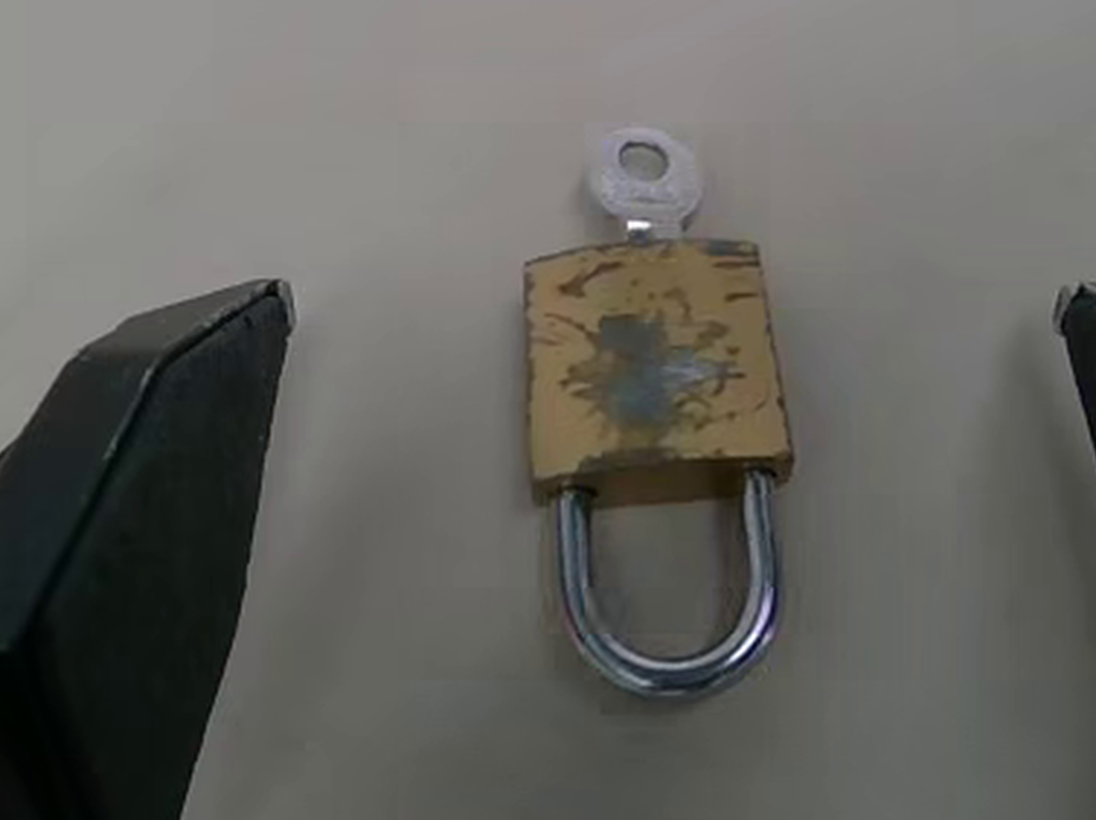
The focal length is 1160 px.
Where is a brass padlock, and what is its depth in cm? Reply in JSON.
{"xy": [652, 356], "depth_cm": 10.2}
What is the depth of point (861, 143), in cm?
12.3
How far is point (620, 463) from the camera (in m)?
0.097
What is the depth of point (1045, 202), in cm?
11.8
